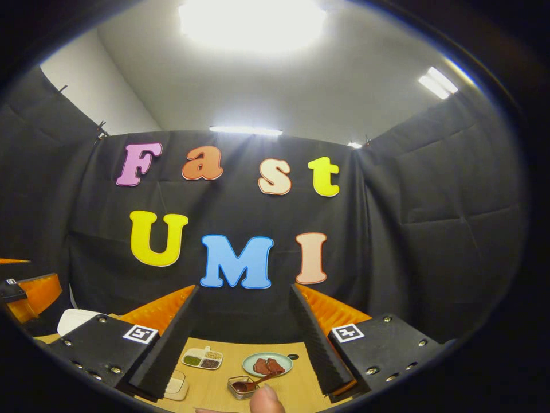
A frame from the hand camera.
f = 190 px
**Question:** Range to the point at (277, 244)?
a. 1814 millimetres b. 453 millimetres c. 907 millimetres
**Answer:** c

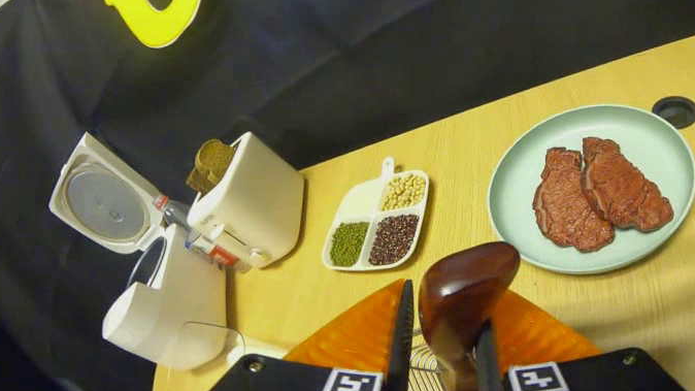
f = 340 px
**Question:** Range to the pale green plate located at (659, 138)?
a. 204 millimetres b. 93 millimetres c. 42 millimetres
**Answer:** a

